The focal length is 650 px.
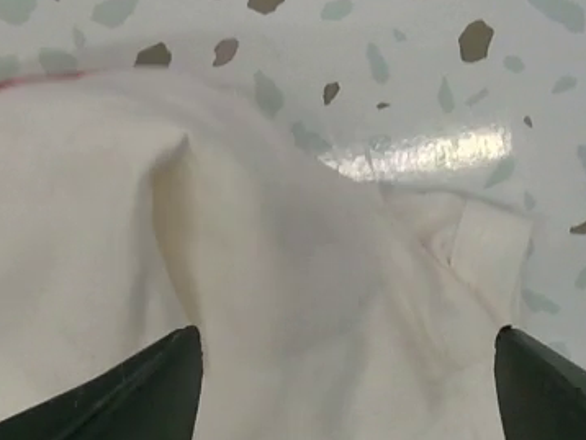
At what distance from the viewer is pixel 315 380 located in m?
0.284

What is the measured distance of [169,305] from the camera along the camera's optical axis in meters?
0.276

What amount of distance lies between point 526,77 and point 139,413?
0.235 meters

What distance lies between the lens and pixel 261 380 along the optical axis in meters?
0.284

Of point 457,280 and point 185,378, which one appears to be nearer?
point 185,378

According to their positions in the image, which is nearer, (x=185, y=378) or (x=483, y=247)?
(x=185, y=378)

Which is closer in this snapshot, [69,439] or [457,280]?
[69,439]

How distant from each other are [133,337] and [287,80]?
5.00 inches

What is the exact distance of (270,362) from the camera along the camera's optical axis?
28.4 centimetres

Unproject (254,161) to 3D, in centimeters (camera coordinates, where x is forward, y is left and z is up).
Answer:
(27.8, 1.6, 2.4)

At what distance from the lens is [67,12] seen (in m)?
0.286

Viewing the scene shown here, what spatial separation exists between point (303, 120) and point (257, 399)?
12.5 centimetres

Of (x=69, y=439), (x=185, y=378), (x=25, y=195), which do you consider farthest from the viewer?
(x=25, y=195)

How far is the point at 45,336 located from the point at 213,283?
0.076 m

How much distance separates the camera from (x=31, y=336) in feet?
0.934

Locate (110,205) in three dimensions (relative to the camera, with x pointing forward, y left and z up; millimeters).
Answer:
(267, 73, 5)

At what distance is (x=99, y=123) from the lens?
267 millimetres

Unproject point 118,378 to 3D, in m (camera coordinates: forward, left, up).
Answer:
(0.110, 0.029, -0.027)

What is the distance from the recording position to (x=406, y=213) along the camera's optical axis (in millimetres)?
282

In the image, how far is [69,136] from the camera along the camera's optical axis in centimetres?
26.8

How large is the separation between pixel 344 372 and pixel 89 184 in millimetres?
134

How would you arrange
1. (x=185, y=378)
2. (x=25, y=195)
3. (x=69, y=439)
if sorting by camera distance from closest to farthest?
(x=69, y=439)
(x=185, y=378)
(x=25, y=195)

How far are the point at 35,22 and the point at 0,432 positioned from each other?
0.237 meters
